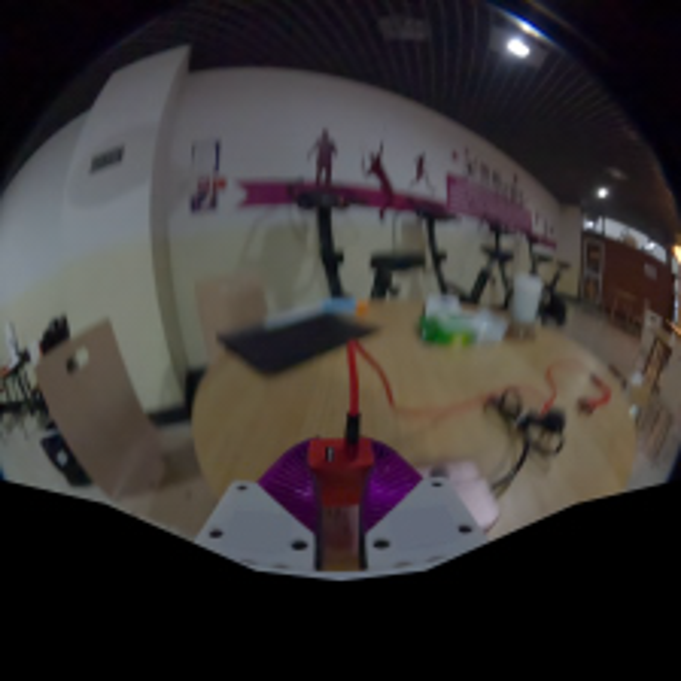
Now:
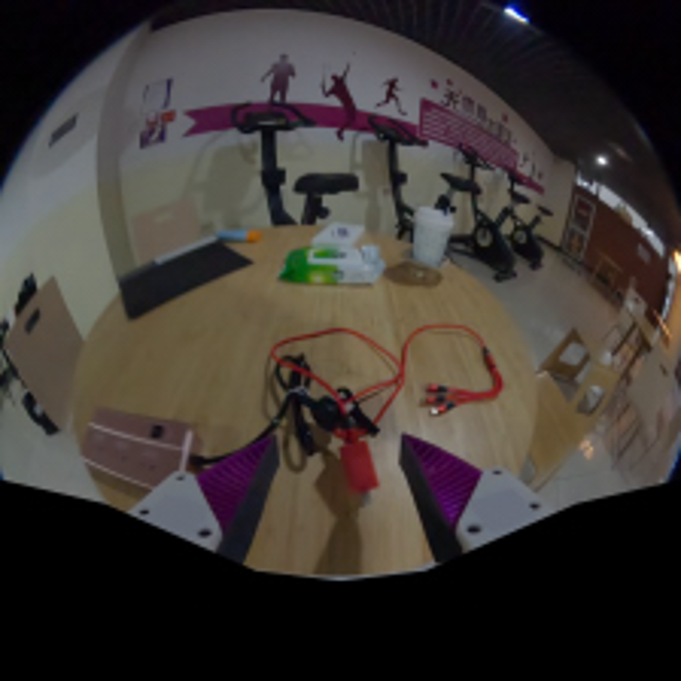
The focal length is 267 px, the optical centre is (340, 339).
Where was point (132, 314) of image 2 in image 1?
[267, 372]
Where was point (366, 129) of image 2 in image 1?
[404, 207]
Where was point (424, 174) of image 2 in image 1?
[457, 249]
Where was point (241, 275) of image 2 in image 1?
[379, 338]
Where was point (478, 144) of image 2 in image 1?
[498, 210]
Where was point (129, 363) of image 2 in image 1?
[301, 419]
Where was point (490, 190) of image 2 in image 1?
[515, 255]
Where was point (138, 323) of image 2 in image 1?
[285, 379]
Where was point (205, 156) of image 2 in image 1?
[258, 231]
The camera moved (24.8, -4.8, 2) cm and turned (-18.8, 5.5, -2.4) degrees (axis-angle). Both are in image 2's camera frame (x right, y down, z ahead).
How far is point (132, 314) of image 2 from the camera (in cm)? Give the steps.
Match in image 1: (267, 372)
Lens distortion: too large to triangulate
Depth ~ 40.0 cm
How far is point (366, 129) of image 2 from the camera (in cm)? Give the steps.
Match in image 1: (404, 207)
Lens distortion: too large to triangulate
Depth ~ 179.6 cm
